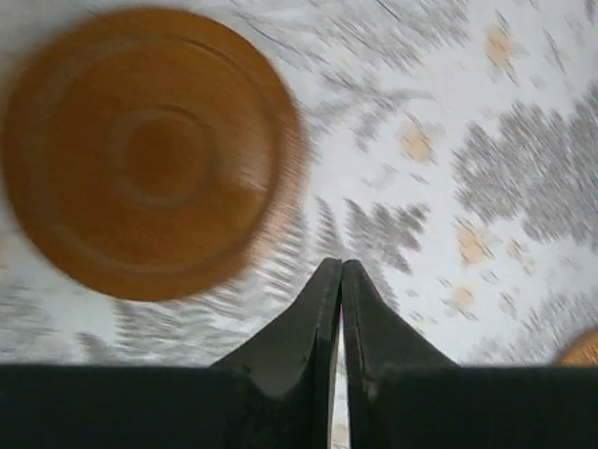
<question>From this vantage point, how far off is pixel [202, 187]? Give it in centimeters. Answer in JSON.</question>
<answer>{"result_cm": 20.9}</answer>
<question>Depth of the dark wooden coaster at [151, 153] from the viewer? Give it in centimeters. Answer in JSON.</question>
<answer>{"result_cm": 20.3}</answer>
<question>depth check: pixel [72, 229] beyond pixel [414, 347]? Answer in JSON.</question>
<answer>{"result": true}</answer>
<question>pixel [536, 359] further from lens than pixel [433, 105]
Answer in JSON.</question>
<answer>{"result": true}</answer>
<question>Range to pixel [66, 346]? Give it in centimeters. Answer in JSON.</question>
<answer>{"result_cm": 21.6}</answer>
